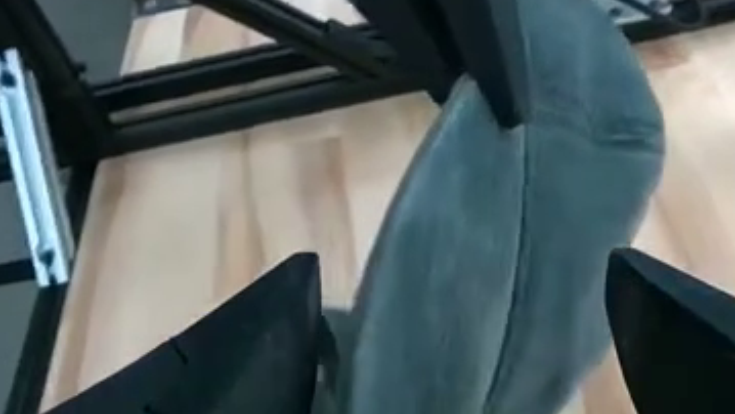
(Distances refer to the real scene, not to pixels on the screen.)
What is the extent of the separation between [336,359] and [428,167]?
0.036 metres

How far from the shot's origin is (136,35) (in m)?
0.617

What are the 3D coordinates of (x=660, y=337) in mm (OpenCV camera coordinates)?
(39, 17, 86)

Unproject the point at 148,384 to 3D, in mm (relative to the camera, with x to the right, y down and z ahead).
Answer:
(-21, 17, 68)

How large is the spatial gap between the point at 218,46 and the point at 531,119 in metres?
0.494

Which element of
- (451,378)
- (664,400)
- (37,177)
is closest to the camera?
(664,400)

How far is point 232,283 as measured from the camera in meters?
0.422

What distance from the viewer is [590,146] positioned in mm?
142

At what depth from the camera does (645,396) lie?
0.092 meters

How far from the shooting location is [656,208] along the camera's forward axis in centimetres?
39.1

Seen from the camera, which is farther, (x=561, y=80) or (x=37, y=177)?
(x=37, y=177)

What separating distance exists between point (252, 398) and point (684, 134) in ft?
1.367

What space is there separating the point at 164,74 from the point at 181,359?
1.677ft

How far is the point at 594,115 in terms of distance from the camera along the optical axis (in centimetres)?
14.2

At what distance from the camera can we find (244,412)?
0.072 m

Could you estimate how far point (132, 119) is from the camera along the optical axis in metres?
0.525

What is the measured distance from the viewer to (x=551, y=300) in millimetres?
141

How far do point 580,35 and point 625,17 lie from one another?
1.221ft

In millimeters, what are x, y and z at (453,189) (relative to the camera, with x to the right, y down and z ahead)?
(16, -3, 119)

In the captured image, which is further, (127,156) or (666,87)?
(127,156)

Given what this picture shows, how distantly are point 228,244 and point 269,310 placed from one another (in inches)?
14.38

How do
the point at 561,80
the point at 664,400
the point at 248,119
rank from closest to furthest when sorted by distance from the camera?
the point at 664,400, the point at 561,80, the point at 248,119

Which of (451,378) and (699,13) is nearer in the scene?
(451,378)
